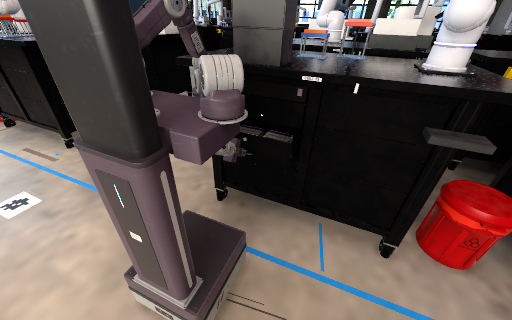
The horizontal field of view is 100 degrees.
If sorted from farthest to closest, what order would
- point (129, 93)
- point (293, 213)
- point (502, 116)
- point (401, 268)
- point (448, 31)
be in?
point (502, 116) → point (293, 213) → point (401, 268) → point (448, 31) → point (129, 93)

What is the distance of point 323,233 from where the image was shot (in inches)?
56.95

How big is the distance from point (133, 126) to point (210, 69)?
8.73 inches

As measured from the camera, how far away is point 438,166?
95.6cm

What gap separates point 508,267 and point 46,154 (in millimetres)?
3746

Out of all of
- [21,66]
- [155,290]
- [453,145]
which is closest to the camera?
[453,145]

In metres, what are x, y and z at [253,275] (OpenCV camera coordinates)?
(-0.014, 0.637, 1.195)

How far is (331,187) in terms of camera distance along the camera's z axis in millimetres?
1262

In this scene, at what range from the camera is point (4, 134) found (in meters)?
2.48

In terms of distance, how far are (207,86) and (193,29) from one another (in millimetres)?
494

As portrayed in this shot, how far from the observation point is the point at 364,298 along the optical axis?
3.643 ft

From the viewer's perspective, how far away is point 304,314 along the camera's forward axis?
3.421 ft

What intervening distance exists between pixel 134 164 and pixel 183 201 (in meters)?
1.24

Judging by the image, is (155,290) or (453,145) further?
(155,290)

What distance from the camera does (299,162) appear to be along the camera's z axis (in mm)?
1235

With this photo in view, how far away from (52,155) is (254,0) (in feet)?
7.97

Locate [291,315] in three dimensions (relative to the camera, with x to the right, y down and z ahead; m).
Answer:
(0.170, 0.744, 1.037)

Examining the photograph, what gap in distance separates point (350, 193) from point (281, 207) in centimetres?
55.8

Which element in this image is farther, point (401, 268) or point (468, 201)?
point (401, 268)

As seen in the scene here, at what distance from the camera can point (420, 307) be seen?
108.3 cm

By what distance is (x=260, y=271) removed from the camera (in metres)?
1.22

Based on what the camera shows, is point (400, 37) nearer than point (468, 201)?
No

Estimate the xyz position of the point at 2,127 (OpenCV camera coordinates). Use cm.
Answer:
(-307.9, -39.5, 263.3)
